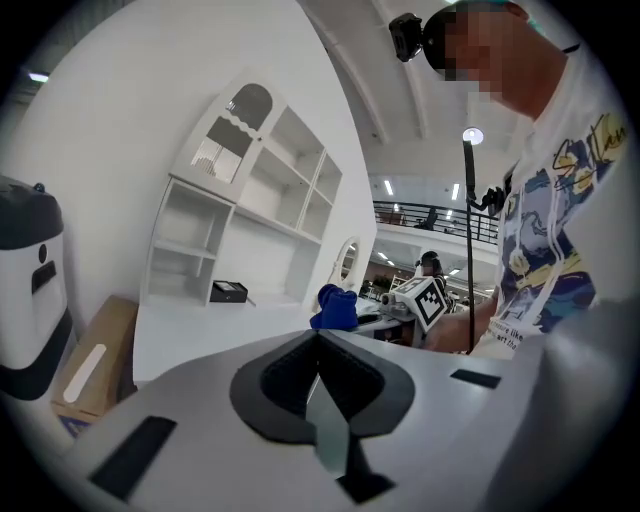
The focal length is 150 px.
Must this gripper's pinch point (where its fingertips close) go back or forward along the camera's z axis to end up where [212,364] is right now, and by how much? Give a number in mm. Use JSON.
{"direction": "back", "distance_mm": 57}

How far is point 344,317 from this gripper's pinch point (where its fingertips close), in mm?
95

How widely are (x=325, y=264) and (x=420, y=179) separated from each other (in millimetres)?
4882

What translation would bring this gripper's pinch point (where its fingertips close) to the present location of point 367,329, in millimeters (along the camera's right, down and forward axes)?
(64, 54, 91)

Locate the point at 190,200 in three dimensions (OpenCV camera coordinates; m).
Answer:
(-0.629, -0.275, 0.588)

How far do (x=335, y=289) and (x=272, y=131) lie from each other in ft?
3.53

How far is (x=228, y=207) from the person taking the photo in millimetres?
588

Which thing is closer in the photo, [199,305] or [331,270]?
[199,305]

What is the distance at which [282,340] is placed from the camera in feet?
0.29

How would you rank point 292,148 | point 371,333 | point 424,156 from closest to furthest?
point 371,333 → point 292,148 → point 424,156

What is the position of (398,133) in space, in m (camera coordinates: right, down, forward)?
(2.473, -3.782, 3.559)

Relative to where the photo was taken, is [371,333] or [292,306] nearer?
[371,333]

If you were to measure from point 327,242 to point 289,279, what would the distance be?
562 mm

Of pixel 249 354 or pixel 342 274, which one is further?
pixel 342 274

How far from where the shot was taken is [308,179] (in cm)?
90.6

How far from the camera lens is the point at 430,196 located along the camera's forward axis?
4.31 meters

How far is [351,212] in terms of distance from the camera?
1806 mm

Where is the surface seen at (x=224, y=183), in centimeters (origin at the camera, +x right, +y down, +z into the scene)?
(-37.1, -28.9, 50.9)

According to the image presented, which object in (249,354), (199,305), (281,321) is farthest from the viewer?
(281,321)

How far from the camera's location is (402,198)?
480.2 centimetres

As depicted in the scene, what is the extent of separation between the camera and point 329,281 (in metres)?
1.71

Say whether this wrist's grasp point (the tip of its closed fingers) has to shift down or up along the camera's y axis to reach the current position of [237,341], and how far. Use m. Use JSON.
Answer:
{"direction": "down", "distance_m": 0.264}

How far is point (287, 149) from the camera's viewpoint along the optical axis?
36.24 inches

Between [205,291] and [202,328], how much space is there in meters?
0.20

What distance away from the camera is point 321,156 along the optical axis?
2.948ft

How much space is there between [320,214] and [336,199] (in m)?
0.17

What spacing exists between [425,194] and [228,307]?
6.05 meters
